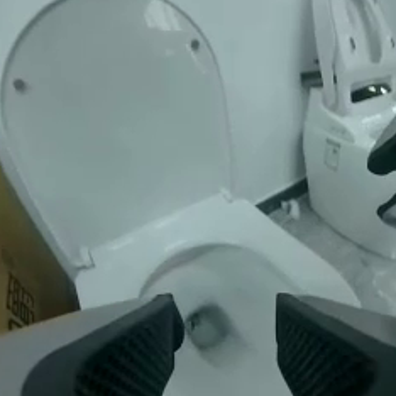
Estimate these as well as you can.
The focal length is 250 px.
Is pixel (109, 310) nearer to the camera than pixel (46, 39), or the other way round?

pixel (109, 310)

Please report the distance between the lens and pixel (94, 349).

0.070 m

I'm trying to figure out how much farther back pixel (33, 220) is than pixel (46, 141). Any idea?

0.248 m

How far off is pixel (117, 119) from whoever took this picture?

0.385 m

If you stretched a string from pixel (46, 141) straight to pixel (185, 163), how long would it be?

0.237 m

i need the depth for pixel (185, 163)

0.471 m

